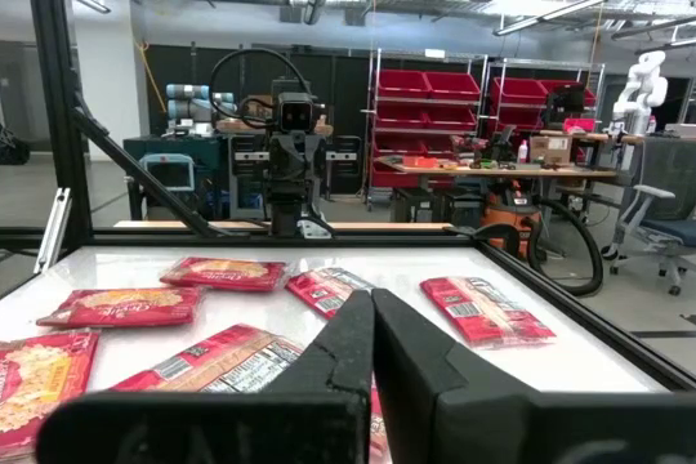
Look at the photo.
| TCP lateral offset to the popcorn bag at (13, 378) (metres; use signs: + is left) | +0.280 |
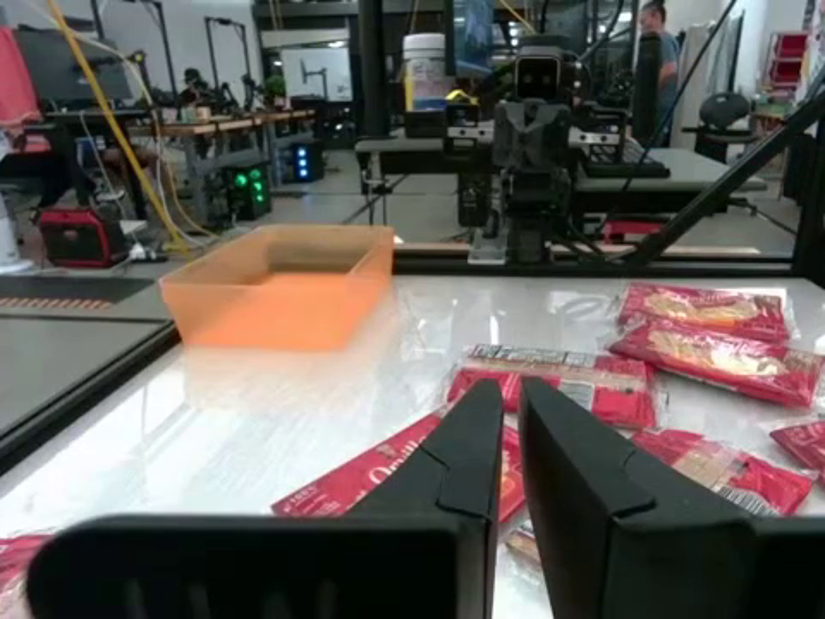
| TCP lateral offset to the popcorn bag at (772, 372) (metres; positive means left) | -0.248 |
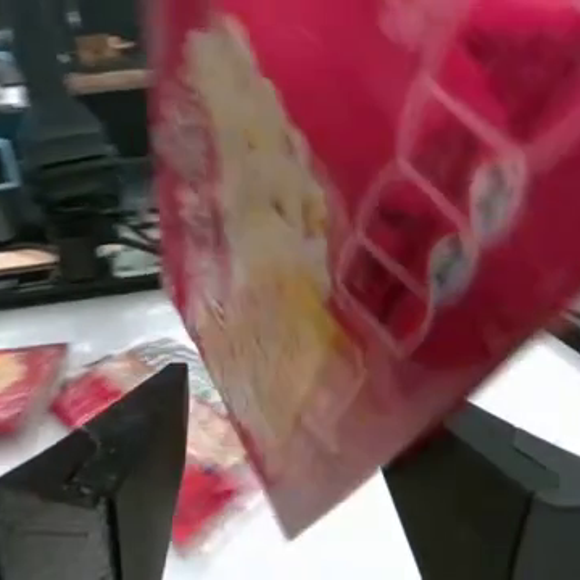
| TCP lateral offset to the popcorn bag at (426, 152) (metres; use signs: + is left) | -0.013 |
